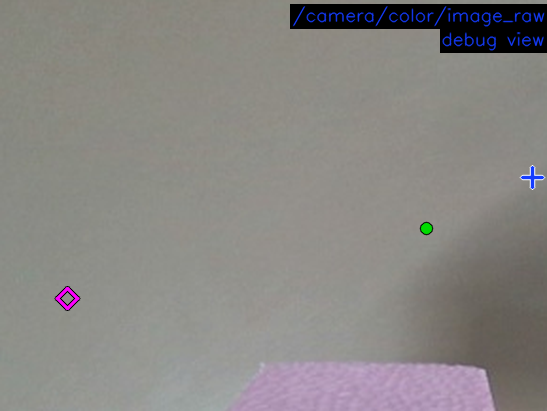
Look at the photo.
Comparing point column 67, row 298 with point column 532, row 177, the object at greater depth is point column 67, row 298.
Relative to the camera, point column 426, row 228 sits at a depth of 31 cm.
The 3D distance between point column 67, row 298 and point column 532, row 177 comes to 21 cm.
